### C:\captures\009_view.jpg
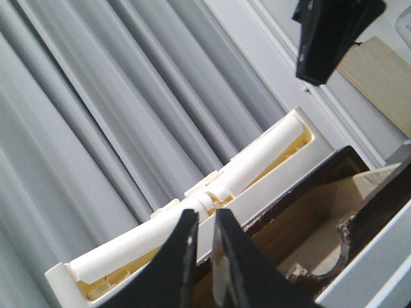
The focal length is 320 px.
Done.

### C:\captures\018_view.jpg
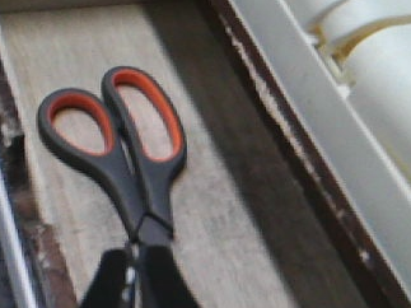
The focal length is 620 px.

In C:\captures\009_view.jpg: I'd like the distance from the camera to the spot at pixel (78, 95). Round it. around 87cm
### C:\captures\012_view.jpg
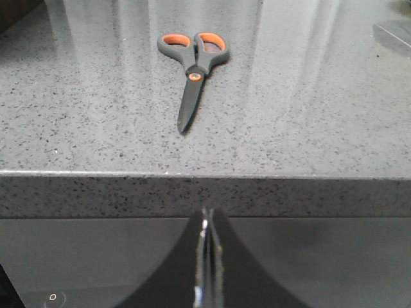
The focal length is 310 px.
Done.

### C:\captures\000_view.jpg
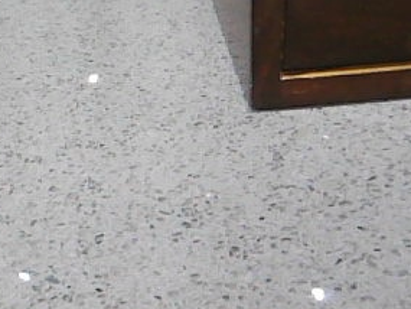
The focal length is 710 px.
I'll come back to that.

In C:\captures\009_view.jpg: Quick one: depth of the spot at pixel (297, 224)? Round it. around 42cm
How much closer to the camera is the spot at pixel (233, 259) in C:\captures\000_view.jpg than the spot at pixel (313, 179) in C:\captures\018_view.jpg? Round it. 4cm
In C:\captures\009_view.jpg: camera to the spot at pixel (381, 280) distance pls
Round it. around 21cm
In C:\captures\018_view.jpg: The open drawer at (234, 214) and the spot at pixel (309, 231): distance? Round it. around 4cm
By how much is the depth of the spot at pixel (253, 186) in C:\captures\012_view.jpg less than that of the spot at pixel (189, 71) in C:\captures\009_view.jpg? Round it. 82cm
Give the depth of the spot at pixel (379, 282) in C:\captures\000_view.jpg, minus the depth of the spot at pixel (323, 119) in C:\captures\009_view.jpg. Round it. -87cm
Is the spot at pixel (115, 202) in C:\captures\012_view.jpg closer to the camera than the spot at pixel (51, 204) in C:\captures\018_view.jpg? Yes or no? yes
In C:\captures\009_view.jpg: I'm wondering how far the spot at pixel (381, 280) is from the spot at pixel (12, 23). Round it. around 101cm
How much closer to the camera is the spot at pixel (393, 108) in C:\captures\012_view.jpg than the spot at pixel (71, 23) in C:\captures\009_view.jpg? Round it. 64cm
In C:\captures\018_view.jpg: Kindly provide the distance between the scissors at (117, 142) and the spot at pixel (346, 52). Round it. around 13cm
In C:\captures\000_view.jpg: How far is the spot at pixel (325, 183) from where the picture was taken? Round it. around 24cm
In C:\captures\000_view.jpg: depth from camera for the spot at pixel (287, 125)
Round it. around 28cm
